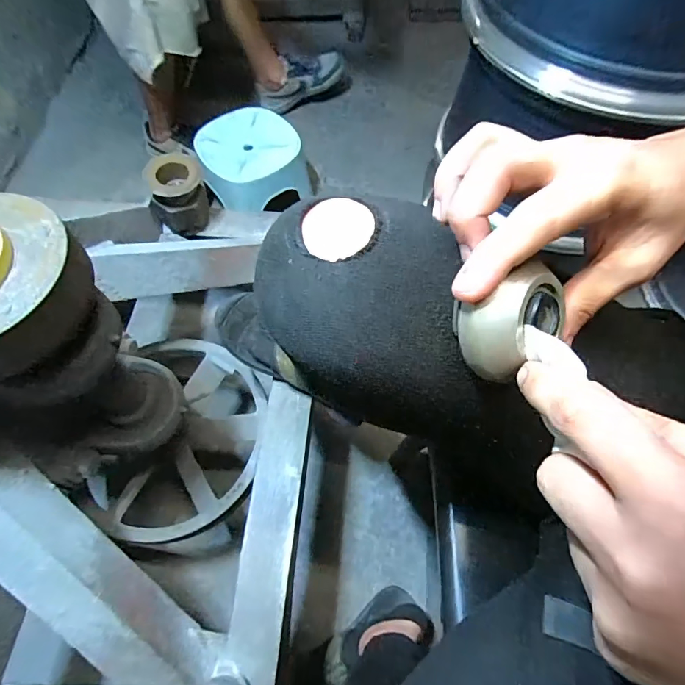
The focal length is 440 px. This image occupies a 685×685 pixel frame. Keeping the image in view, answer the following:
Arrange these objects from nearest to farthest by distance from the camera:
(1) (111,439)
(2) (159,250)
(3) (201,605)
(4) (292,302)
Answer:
(4) (292,302) → (1) (111,439) → (2) (159,250) → (3) (201,605)

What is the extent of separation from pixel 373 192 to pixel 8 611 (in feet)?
3.236

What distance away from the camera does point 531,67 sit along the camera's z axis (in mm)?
593

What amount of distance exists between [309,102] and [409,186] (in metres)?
0.398

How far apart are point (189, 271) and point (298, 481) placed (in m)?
0.331

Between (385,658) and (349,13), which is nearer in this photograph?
(385,658)

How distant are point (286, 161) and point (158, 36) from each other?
30.9cm

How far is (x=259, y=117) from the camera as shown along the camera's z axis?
1.009 m

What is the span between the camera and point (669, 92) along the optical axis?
556mm

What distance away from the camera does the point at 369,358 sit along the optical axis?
8.48 inches

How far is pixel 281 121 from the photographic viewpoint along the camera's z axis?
1.000 m

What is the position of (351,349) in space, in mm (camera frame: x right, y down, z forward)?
(4, 3, 213)

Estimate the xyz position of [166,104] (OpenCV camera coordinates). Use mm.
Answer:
(-421, -568, 1050)

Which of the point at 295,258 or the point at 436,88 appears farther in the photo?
the point at 436,88

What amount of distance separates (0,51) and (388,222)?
1.299m

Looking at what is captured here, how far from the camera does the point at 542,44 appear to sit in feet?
1.888

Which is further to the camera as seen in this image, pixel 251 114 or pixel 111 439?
pixel 251 114

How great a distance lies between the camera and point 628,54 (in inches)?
21.06

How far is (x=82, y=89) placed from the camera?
1.196m

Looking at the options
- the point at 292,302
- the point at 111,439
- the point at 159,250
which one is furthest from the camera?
the point at 159,250

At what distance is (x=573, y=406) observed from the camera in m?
0.155

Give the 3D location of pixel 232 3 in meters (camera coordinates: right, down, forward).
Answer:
(-0.242, -0.746, 0.966)

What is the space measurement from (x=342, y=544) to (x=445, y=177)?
724mm
